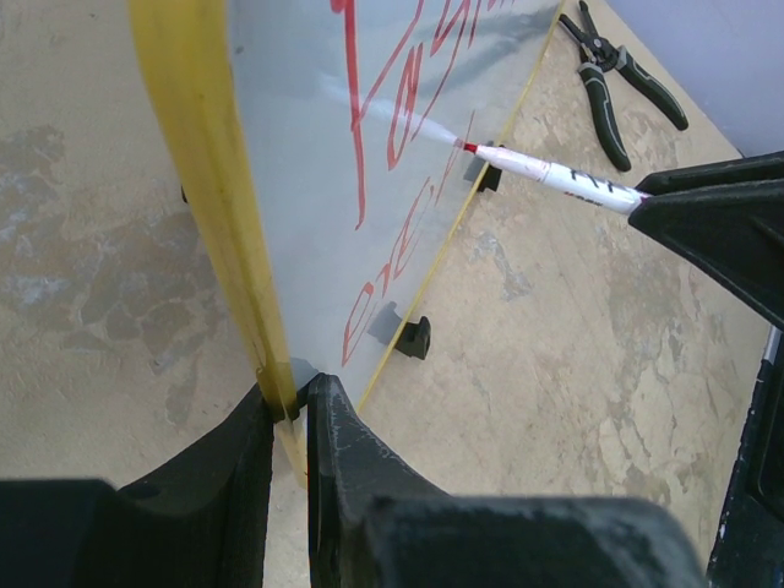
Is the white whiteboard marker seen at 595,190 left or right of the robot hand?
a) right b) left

a) right

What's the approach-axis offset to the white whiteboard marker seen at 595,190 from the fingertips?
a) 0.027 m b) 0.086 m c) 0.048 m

b) 0.086 m

